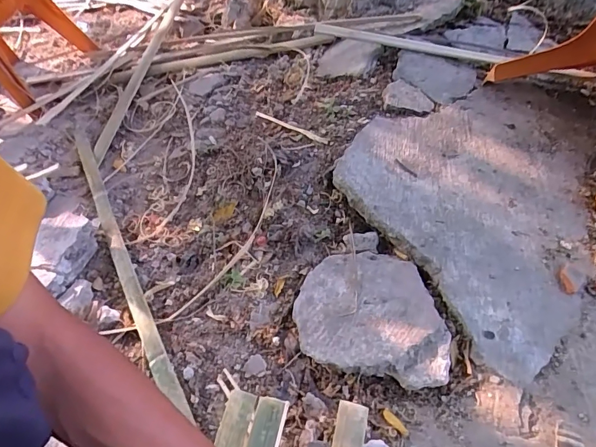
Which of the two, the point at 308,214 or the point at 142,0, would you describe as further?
the point at 142,0

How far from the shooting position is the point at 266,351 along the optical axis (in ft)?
1.997

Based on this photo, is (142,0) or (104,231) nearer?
(104,231)

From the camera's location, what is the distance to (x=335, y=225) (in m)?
0.719

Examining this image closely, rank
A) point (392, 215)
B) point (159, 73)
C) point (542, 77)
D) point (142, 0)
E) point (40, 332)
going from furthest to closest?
point (142, 0), point (159, 73), point (542, 77), point (392, 215), point (40, 332)

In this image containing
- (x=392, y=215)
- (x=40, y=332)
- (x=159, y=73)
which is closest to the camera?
(x=40, y=332)

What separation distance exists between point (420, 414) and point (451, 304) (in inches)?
6.34

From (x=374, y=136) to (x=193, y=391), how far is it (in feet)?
1.716

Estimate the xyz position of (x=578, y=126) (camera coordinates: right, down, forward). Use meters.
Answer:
(0.584, -0.202, 0.868)

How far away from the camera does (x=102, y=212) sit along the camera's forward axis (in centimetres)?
84.2

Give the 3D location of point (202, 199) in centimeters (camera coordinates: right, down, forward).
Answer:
(-18.7, -4.8, 84.0)

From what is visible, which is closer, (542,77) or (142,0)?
(542,77)

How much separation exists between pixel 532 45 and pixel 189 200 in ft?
2.990

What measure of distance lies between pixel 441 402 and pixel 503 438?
3.16 inches

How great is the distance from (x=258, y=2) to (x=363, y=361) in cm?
126.5

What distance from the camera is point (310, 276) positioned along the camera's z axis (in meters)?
0.659

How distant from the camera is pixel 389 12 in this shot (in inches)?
42.15

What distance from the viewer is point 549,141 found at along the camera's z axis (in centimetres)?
82.9

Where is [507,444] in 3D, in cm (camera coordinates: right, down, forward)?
(25.5, 26.8, 51.6)

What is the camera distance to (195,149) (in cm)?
93.0

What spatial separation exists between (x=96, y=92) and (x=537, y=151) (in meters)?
1.153

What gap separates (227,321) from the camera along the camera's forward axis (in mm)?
640

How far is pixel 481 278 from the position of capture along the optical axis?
2.105ft
